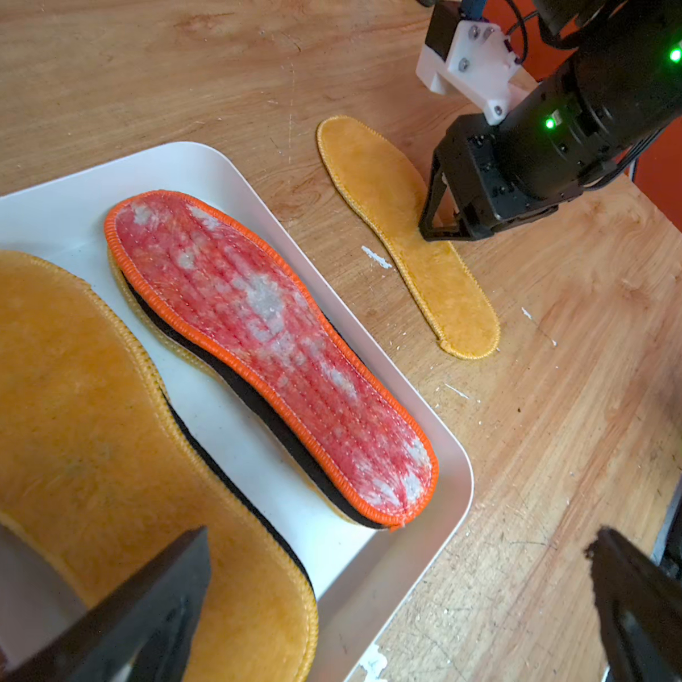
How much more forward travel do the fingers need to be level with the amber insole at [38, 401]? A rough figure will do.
Approx. 7 centimeters.
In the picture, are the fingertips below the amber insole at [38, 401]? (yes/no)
Yes.
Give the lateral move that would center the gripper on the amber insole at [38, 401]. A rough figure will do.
Left: 15 centimeters.
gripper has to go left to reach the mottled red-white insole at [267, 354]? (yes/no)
Yes.
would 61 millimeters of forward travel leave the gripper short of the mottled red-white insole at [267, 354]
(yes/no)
Yes.
